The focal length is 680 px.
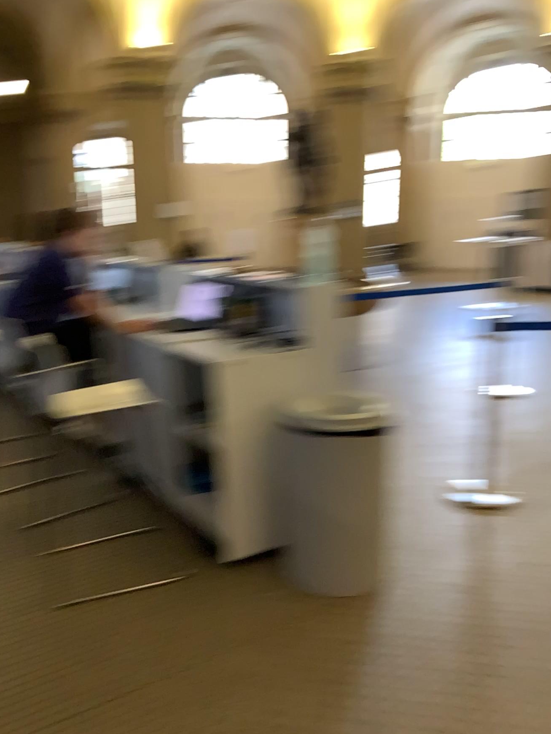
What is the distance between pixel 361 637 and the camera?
7.88 ft

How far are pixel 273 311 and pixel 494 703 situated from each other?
2.08 meters

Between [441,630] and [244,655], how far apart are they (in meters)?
0.71

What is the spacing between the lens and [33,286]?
3223 millimetres

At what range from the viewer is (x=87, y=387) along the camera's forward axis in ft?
9.46

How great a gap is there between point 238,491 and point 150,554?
0.53 meters

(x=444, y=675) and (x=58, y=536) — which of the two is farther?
(x=58, y=536)

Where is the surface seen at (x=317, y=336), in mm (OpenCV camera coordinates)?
(189, -135, 3031)

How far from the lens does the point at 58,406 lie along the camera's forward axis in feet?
8.47

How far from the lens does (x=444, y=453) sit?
4166mm

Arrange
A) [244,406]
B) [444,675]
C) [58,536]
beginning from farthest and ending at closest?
[58,536], [244,406], [444,675]

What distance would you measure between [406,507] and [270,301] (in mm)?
1279

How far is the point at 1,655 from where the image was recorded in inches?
90.6

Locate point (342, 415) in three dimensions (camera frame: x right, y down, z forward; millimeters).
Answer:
(264, 191, 2646)

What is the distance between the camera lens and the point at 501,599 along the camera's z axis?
263 cm

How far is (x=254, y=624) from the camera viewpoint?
2.47 meters

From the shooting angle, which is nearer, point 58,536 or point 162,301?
point 58,536

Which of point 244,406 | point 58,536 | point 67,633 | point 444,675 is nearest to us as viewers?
point 444,675

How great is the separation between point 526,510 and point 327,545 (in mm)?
1322

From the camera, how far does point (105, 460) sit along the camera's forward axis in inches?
160

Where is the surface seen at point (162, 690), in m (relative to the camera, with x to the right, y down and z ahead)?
(-0.35, 1.01, 2.12)

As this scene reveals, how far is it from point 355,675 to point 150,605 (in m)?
0.84

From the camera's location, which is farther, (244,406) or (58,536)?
(58,536)
